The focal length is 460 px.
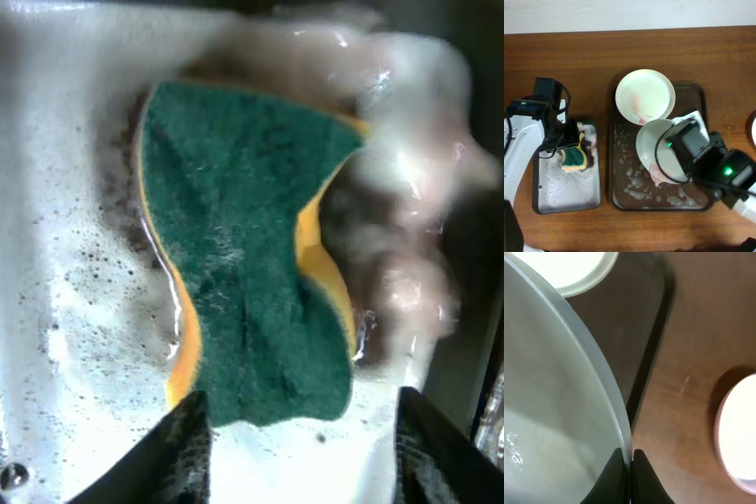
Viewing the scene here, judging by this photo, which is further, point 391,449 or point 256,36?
point 391,449

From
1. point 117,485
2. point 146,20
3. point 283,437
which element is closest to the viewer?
point 117,485

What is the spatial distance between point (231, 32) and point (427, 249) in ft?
0.352

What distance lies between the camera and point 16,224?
6.60 inches

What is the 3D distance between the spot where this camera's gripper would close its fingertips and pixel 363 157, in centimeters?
10.0

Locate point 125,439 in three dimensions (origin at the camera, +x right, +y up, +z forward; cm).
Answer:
(-5.3, -7.9, 19.9)

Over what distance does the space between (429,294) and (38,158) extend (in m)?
0.154

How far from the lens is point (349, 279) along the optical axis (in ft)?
0.583

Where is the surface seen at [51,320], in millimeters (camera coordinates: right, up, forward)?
(-75, -25, 180)

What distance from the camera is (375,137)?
0.160 metres

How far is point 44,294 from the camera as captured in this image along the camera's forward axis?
17.6 centimetres

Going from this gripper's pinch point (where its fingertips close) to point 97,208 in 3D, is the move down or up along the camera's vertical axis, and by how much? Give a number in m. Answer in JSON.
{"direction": "up", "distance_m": 0.049}

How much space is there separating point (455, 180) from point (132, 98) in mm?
119

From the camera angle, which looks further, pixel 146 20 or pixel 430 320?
pixel 430 320

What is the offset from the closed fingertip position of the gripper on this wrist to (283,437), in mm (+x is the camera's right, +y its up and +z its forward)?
(4, -49, 108)

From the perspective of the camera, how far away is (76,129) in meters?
0.158

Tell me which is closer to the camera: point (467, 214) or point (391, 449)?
point (467, 214)

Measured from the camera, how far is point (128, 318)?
18.1 centimetres

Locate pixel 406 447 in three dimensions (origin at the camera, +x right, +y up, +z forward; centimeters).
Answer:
(3.0, -3.7, 8.4)

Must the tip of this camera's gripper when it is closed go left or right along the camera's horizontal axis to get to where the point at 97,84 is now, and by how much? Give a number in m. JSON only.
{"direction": "left", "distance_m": 0.060}

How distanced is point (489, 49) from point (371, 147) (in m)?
0.054

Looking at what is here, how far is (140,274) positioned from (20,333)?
0.168 feet

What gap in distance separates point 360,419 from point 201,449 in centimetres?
13.0

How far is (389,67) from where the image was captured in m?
0.153

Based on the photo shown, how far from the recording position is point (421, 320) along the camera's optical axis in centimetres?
18.6

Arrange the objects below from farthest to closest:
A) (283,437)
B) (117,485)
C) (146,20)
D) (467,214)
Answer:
(283,437) → (467,214) → (146,20) → (117,485)

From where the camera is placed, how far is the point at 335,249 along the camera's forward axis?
0.174m
